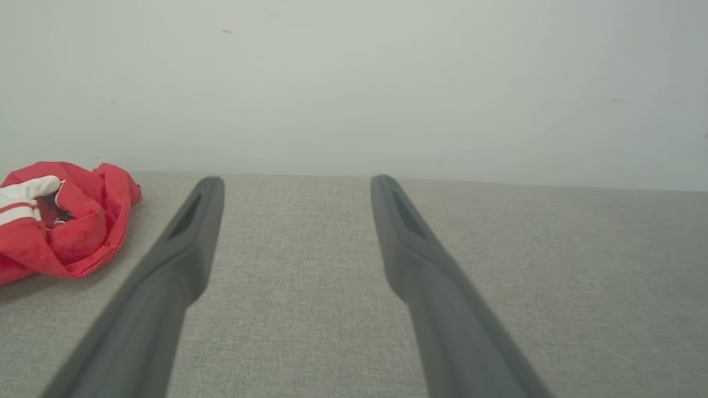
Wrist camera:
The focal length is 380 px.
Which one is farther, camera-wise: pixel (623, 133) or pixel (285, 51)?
pixel (623, 133)
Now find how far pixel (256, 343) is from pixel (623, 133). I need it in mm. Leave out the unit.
721
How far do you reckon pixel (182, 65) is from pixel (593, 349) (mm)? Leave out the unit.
626
